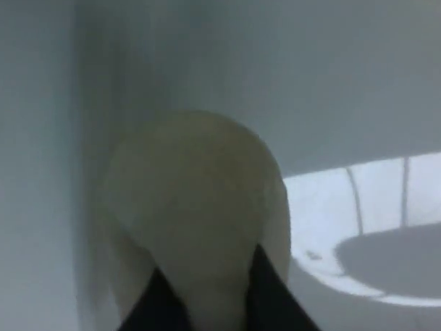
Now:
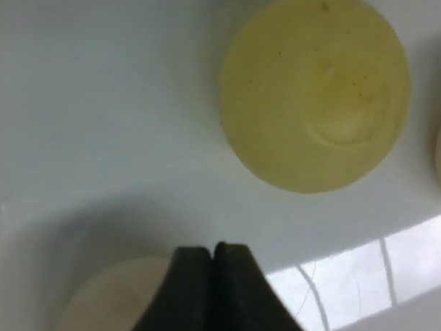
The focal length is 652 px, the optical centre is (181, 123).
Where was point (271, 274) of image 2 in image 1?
[417, 157]
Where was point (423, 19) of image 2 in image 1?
out of view
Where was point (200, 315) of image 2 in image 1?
on the gripper
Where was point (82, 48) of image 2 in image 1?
out of view
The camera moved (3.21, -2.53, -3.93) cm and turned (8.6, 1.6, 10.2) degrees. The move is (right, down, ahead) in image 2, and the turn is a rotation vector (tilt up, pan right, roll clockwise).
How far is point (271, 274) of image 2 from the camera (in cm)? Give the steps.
Match in image 1: (417, 157)
Lens distortion: small
Corrected for the turn = (417, 157) rotated by (-8.6, -1.6, -10.2) degrees = (411, 214)
Parallax in x = 411 − 271 = 140 px
Pixels from centre = 411 − 181 = 230 px
Depth = (focal length × move right − pixels from centre × move ahead) / parallax = (652 × 3.21 − 230 × (-3.93)) / 140 = (2092.92 − (-903.9)) / 140 = 2996.82 / 140 = 21.4 cm
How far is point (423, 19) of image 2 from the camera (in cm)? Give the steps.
Match in image 1: out of view, so can't triangulate
Estimated depth ≈ 21.3 cm
